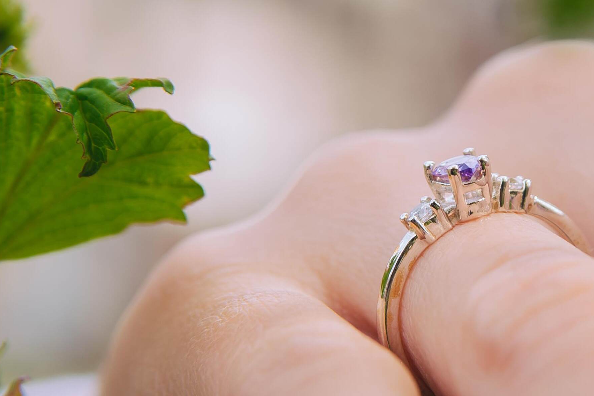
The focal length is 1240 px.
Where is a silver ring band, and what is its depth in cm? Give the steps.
Location: (452, 210)
Edges: (376, 310), (527, 178)
Apparent size = √((527 − 376)² + (310 − 178)²) = 201 px
Actual size ≈ 1.6 cm
Distance = focal length × actual size / apparent size = 1240 × 1.6 / 201 = 9.9 cm
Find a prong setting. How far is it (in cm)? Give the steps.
Location: (464, 195)
Edges: (400, 217), (527, 178)
Apparent size = √((527 − 400)² + (217 − 178)²) = 133 px
Actual size ≈ 1.1 cm
Distance = focal length × actual size / apparent size = 1240 × 1.1 / 133 = 10.3 cm
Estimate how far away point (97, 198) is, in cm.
9.7
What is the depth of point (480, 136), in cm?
12.7
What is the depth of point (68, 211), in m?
0.098
